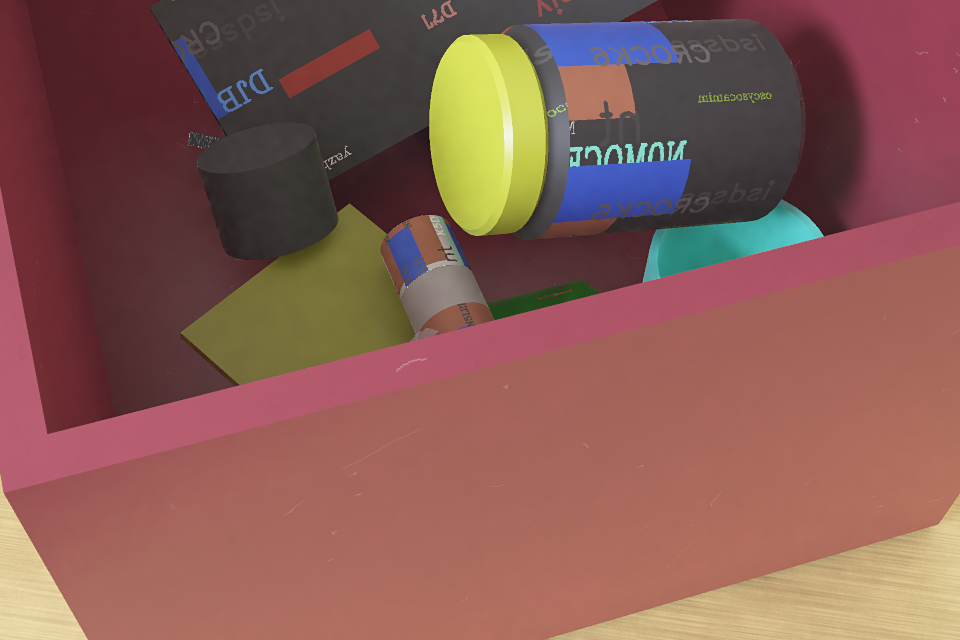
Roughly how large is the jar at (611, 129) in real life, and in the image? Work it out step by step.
Physical size: about 12.4 cm
Edges: (430, 134), (805, 124)
Apparent size = sqrt((805 - 430)^2 + (134 - 124)^2) = 375 px
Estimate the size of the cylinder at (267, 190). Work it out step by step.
Physical size: about 4.1 cm
Edges: (211, 207), (326, 174)
Apparent size = sqrt((326 - 211)^2 + (207 - 174)^2) = 120 px
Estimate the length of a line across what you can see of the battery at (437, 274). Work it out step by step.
Physical size: about 2.5 cm
Edges: (398, 292), (467, 262)
Apparent size = sqrt((467 - 398)^2 + (292 - 262)^2) = 75 px
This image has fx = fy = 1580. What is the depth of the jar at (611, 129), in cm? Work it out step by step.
Distance from the camera = focal length * physical size / apparent size = 1580 * 12.4 / 375 = 52.2 cm
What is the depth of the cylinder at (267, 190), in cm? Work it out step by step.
Distance from the camera = focal length * physical size / apparent size = 1580 * 4.1 / 120 = 54.0 cm
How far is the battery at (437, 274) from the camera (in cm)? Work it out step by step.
Distance from the camera = focal length * physical size / apparent size = 1580 * 2.5 / 75 = 52.7 cm
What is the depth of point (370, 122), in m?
0.613
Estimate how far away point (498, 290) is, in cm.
64.2
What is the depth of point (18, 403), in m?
0.369
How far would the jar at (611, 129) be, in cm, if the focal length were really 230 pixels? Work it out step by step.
Distance from the camera = focal length * physical size / apparent size = 230 * 12.4 / 375 = 7.6 cm
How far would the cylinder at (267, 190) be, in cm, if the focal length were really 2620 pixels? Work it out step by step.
Distance from the camera = focal length * physical size / apparent size = 2620 * 4.1 / 120 = 89.5 cm
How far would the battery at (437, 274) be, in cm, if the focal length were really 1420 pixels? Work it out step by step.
Distance from the camera = focal length * physical size / apparent size = 1420 * 2.5 / 75 = 47.3 cm
